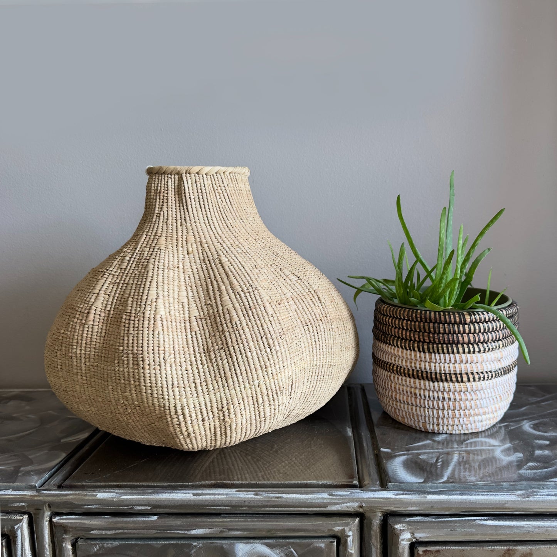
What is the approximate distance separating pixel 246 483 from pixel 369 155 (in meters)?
0.53

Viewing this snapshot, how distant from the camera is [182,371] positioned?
1.63 ft

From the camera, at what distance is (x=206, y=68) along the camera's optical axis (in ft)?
2.56

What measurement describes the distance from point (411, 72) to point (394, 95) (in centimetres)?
4

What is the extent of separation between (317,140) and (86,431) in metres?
0.55

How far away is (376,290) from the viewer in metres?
0.67

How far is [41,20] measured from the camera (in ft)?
2.56

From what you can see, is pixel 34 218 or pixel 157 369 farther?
pixel 34 218

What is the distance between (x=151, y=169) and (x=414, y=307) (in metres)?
0.37

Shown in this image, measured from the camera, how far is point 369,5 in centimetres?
75

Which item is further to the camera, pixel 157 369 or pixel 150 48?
pixel 150 48

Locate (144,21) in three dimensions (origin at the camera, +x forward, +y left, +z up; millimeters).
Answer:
(773, 214, 411)

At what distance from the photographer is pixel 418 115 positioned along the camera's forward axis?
30.4 inches

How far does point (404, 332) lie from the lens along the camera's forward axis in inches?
23.6

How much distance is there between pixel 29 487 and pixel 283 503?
27cm

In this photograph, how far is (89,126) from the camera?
0.80 metres

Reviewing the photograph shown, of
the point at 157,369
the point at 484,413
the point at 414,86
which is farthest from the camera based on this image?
the point at 414,86

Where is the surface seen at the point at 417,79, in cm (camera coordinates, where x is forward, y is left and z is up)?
(77, -22, 32)

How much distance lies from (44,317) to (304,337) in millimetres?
532

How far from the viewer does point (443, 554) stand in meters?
0.49

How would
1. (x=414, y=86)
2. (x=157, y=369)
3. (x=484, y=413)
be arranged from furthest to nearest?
(x=414, y=86) → (x=484, y=413) → (x=157, y=369)

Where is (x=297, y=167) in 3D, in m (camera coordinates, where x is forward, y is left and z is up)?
(0.79, -0.03, 0.18)

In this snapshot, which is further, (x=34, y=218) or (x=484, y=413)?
(x=34, y=218)
